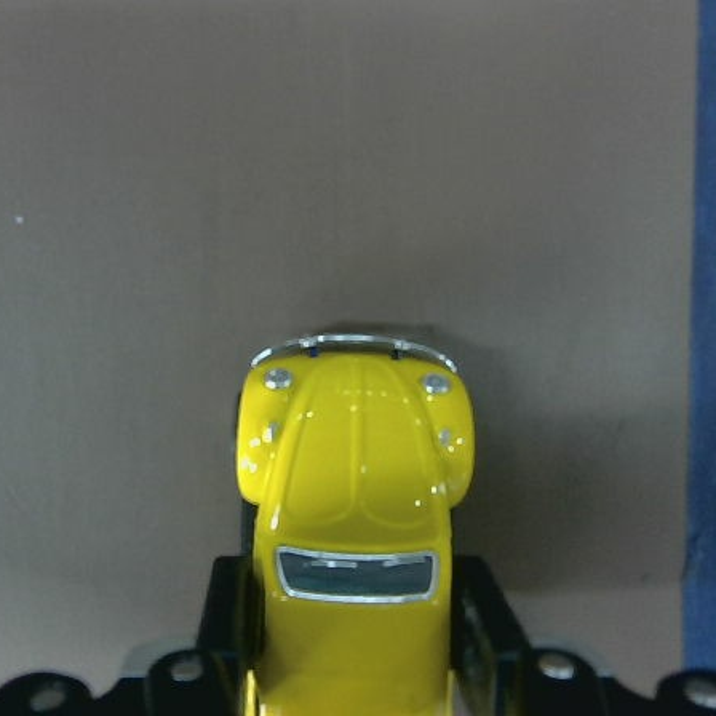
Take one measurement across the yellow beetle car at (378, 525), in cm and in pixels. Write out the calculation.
Actual size ≈ 3.6 cm
Edge pixels: (254, 525), (449, 525)
Size in the image = 449 - 254 = 195 px
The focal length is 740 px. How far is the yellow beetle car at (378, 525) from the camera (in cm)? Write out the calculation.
Distance from the camera = focal length · actual size / size in the image = 740 · 3.6 / 195 = 13.7 cm
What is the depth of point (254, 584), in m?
0.142
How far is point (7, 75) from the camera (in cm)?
16.2
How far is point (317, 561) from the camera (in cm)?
13.1
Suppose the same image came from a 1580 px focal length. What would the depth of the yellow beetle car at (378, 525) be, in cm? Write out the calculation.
Distance from the camera = focal length · actual size / size in the image = 1580 · 3.6 / 195 = 29.2 cm
